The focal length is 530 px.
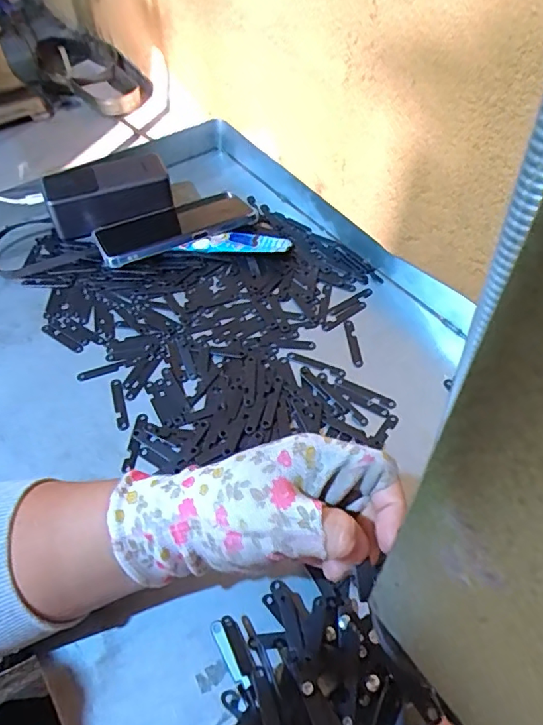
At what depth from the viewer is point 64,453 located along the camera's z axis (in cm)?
40.4

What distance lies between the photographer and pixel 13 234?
0.558 meters

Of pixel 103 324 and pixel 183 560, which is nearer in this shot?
pixel 183 560

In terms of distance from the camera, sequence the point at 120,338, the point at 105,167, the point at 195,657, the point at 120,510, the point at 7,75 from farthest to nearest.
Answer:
1. the point at 7,75
2. the point at 105,167
3. the point at 120,338
4. the point at 195,657
5. the point at 120,510

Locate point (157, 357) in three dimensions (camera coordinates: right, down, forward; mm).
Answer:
(-98, -4, 456)

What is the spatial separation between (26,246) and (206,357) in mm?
258

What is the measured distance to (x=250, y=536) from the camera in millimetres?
242

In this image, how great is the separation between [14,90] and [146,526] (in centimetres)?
237.1

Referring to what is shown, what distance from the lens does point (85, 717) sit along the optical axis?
0.962ft

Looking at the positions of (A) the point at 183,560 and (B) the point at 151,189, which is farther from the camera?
(B) the point at 151,189

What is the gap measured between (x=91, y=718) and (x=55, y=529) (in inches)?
4.39

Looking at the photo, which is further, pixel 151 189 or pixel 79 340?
pixel 151 189

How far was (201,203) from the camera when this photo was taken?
2.018 ft

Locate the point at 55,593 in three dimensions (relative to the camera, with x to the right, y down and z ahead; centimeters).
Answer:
(-11.3, 12.0, 27.5)

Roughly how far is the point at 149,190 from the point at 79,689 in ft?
1.480

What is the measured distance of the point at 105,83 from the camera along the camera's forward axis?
2.382 meters

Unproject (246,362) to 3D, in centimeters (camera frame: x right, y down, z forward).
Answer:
(-2.2, 0.0, 44.7)

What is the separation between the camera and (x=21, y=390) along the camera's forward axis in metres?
0.440

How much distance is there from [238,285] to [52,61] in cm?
236.5

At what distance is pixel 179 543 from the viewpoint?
0.853 ft

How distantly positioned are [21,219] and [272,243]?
269 millimetres

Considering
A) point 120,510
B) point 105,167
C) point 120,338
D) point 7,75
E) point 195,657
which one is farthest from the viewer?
point 7,75

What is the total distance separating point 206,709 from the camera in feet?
0.968
